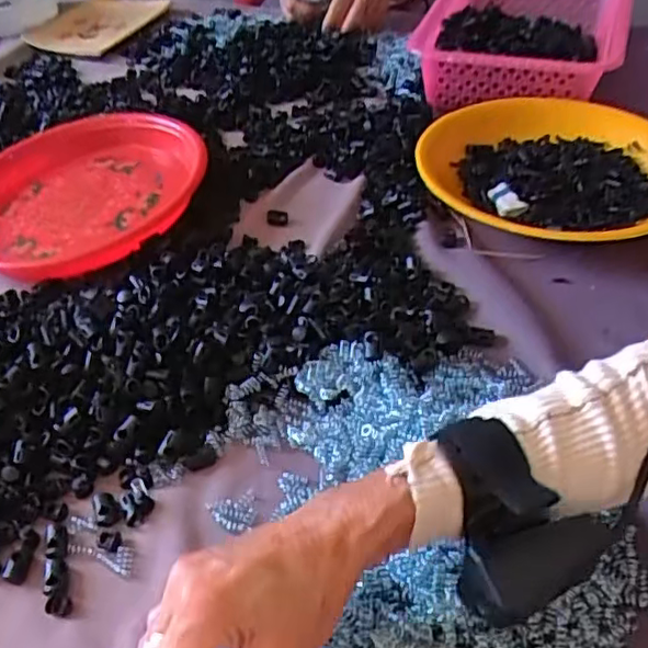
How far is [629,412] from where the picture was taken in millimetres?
337

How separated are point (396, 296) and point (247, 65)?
1.526ft

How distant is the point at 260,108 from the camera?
0.795m

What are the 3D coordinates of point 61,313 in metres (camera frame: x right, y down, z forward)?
(-0.201, -0.008, 0.495)

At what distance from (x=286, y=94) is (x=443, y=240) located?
0.335m

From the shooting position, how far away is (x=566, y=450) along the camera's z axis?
0.328 meters

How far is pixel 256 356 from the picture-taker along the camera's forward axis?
474 millimetres

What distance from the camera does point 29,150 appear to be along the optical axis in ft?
2.171

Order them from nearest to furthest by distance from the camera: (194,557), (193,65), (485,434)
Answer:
(194,557) → (485,434) → (193,65)

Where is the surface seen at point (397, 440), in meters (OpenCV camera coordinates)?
(0.046, 0.074, 0.420)

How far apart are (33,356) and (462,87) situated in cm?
55.5

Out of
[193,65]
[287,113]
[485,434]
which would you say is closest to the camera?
[485,434]

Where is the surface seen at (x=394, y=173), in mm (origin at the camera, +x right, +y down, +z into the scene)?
(68, -147, 665)

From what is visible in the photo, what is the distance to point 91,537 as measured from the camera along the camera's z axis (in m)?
0.394

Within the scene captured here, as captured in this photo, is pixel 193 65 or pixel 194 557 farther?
pixel 193 65

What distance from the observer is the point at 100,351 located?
0.466 m

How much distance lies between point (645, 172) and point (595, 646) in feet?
1.541

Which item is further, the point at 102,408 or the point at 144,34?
the point at 144,34

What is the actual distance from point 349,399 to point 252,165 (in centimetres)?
34.5

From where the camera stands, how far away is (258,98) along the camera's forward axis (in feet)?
2.660

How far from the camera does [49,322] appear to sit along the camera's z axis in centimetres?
49.0

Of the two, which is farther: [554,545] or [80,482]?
[80,482]

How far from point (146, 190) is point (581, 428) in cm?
46.9
